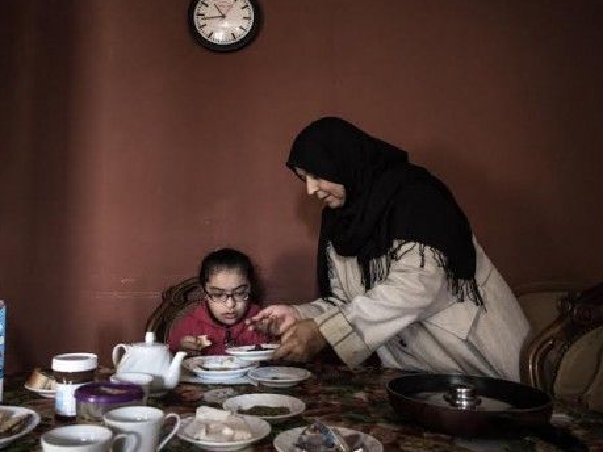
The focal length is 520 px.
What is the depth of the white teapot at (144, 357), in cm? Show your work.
Opposite edges: (111, 356), (186, 356)
Physical size ≈ 17.5 cm
Apparent size = 186 − 111 = 75 px
Depth = focal length × physical size ÷ apparent size = 520 × 17.5 ÷ 75 = 121.3 cm
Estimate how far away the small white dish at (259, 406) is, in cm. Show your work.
Opposite edges: (222, 403), (304, 411)
Physical size ≈ 19.0 cm
Apparent size = √((304 − 222)² + (411 − 403)²) = 82 px
Depth = focal length × physical size ÷ apparent size = 520 × 19.0 ÷ 82 = 120.5 cm
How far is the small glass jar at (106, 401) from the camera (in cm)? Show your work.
Opposite edges: (75, 402), (146, 398)
Physical size ≈ 12.6 cm
Apparent size = √((146 − 75)² + (402 − 398)²) = 71 px
Depth = focal length × physical size ÷ apparent size = 520 × 12.6 ÷ 71 = 92.3 cm
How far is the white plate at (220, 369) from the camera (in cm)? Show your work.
Opposite edges: (183, 365), (257, 365)
Physical size ≈ 21.2 cm
Apparent size = 257 − 183 = 74 px
Depth = focal length × physical size ÷ apparent size = 520 × 21.2 ÷ 74 = 149.0 cm
